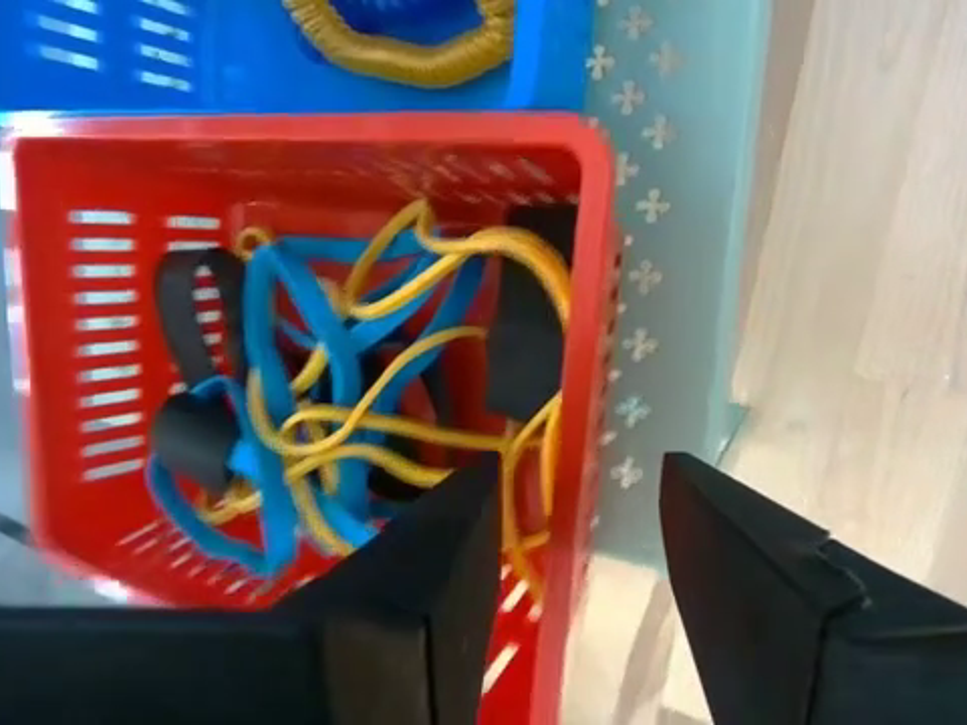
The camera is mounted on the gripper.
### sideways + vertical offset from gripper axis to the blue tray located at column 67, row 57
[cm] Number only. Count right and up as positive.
-12.8, 7.4

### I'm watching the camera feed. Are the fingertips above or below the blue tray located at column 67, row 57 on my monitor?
below

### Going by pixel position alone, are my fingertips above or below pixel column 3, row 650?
above

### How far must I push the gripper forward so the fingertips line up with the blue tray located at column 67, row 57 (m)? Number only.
0.088

